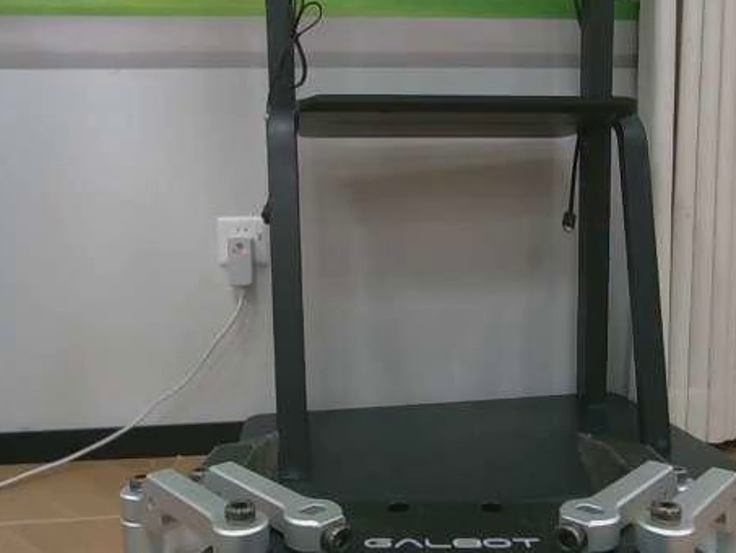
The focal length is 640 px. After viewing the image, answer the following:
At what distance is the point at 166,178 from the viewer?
1.128 metres

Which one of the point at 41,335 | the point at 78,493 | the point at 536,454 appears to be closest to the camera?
the point at 536,454

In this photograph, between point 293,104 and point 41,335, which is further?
point 41,335

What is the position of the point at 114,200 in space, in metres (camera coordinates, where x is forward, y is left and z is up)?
(1.127, 0.437, 0.130)

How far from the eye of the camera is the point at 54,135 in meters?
1.111

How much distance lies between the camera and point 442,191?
1158 millimetres

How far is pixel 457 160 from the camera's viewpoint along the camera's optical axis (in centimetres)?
115.4

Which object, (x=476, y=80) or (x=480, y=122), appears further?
(x=476, y=80)

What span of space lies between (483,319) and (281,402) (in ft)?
1.571

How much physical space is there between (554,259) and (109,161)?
81.3cm

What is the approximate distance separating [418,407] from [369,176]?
42.1 centimetres

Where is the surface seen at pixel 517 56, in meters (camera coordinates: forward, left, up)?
(1.144, -0.269, 0.395)

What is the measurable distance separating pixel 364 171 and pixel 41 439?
0.751 m

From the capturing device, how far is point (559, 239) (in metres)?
1.181

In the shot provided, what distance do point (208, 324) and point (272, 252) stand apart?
34.7 centimetres

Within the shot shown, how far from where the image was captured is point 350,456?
92.4 centimetres

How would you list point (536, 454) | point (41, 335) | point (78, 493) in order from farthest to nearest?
point (41, 335) → point (78, 493) → point (536, 454)

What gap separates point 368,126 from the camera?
0.957 metres

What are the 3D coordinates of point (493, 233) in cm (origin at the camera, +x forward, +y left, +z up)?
(117.2, -23.2, 7.9)

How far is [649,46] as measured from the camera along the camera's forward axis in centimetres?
105.9

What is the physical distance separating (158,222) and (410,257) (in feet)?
1.471

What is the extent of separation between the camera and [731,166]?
1035 millimetres
